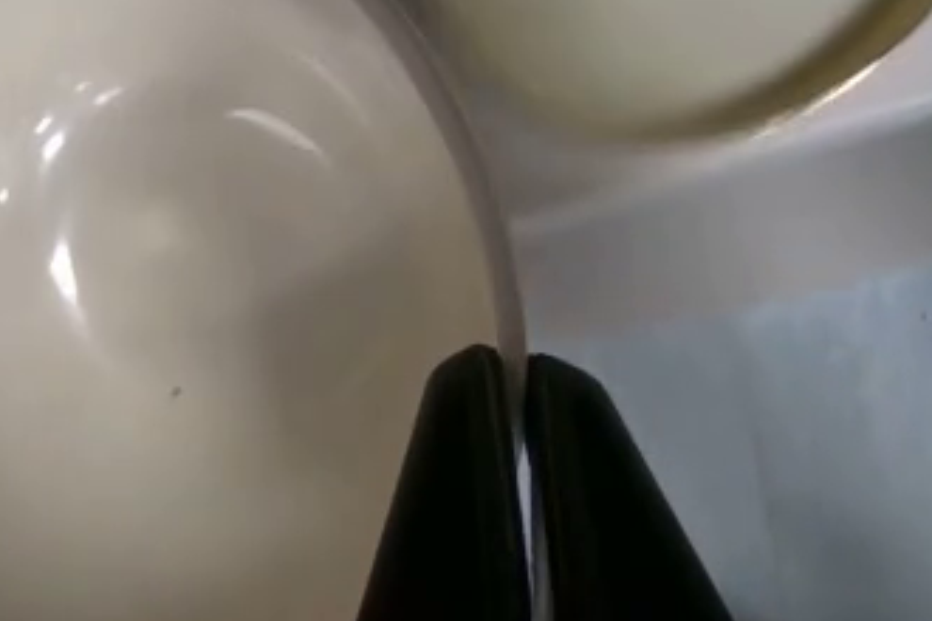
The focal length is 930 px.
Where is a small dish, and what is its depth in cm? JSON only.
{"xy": [676, 1], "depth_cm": 27.6}
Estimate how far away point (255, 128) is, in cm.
17.9
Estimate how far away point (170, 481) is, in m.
0.197
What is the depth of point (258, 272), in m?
0.189
